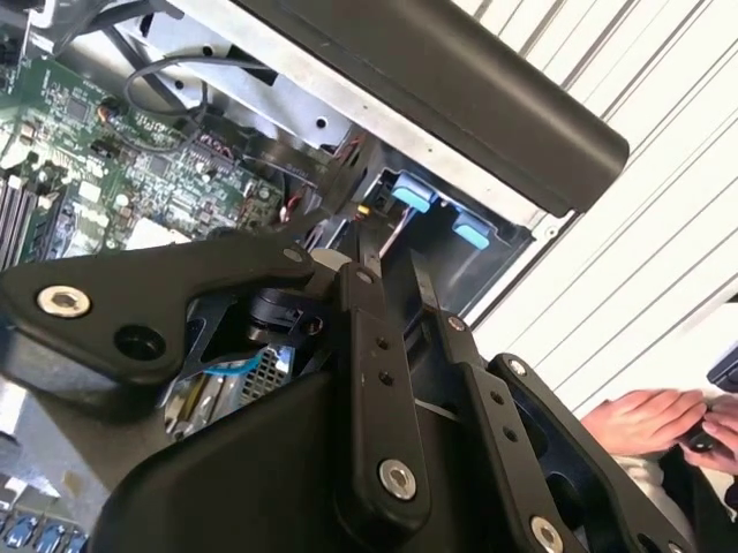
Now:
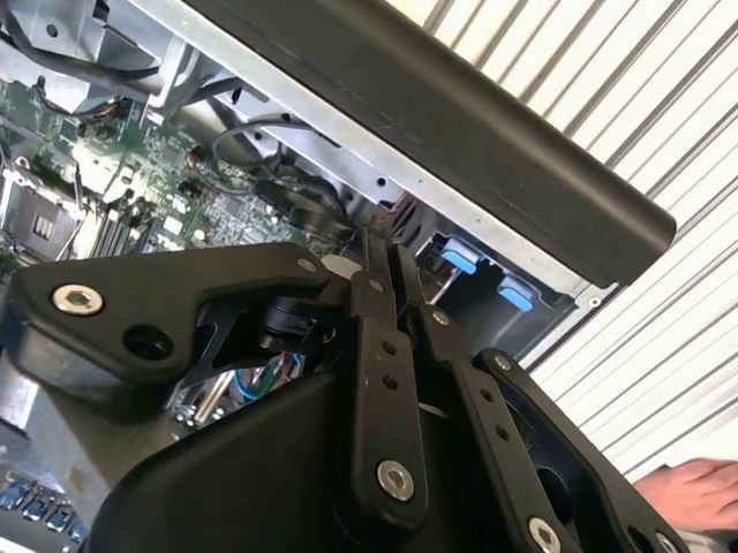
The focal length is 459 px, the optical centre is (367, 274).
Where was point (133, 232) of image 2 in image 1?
[42, 200]
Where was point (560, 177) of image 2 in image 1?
[515, 98]
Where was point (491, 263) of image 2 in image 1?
[445, 201]
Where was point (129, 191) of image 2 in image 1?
[32, 155]
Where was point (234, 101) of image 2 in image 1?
[144, 33]
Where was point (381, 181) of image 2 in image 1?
[320, 122]
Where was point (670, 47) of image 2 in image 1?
out of view
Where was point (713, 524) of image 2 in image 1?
[647, 447]
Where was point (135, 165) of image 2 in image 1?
[35, 122]
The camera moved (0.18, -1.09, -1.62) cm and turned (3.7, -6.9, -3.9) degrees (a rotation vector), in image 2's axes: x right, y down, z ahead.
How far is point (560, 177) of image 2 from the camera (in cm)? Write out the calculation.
Same point in image 1: (515, 98)
Lens distortion: small
With the camera's turn undone = (515, 98) rotated by (-3.7, 6.9, 3.9) degrees = (586, 136)
Disparity in y = 136 - 177 = -41 px
Pixels from centre = 136 - 274 = -138 px
Depth = (focal length * move down - pixels from centre * move ahead) / disparity = (459 * (-1.09) - (-138) * (-1.62)) / (-41) = (-500.31 - 223.56) / (-41) = -723.87 / (-41) = 17.7 cm
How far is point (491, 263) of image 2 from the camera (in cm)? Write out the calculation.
Same point in image 1: (445, 201)
Lens distortion: small
With the camera's turn undone = (445, 201) rotated by (-3.7, 6.9, 3.9) degrees = (506, 237)
Disparity in y = 237 - 263 = -26 px
Pixels from centre = 237 - 274 = -37 px
Depth = (focal length * move down - pixels from centre * move ahead) / disparity = (459 * (-1.09) - (-37) * (-1.62)) / (-26) = (-500.31 - 59.94) / (-26) = -560.25 / (-26) = 21.5 cm
